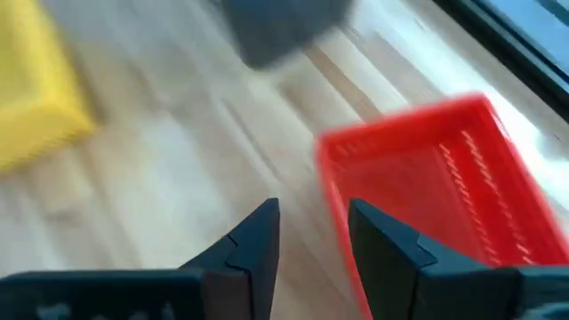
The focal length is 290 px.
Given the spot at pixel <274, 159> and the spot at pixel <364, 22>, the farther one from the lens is the spot at pixel <364, 22>.
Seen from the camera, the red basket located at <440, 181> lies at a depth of 9.1 inches.
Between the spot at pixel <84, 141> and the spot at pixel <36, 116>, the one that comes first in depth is the spot at pixel <36, 116>.
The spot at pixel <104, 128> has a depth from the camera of 9.7 inches.
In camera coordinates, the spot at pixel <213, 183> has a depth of 9.2 inches.
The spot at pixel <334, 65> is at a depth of 10.4 inches.
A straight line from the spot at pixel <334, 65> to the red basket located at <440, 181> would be 5.3 inches long.
